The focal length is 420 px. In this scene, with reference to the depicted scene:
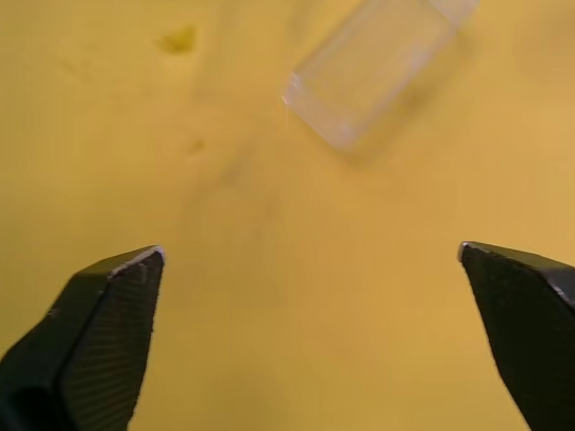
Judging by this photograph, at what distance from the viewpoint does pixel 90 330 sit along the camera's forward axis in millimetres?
62

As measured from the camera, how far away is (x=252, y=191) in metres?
0.182

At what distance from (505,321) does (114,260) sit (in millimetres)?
83

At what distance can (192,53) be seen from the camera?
0.193m

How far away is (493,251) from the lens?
92 mm

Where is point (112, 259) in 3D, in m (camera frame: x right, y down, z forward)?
(-0.038, 0.010, 0.089)

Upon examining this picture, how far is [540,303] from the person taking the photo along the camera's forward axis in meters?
0.074

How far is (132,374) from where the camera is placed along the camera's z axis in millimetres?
78

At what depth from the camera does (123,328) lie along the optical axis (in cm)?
7.5

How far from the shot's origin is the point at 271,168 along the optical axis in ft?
0.610

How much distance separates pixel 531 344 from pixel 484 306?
0.061 feet

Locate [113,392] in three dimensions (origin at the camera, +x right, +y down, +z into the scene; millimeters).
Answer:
(-30, 30, 69)

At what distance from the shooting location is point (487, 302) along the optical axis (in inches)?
3.69

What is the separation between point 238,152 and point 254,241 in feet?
0.135

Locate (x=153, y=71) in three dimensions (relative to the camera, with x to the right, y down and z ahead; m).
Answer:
(-0.061, -0.065, 0.188)
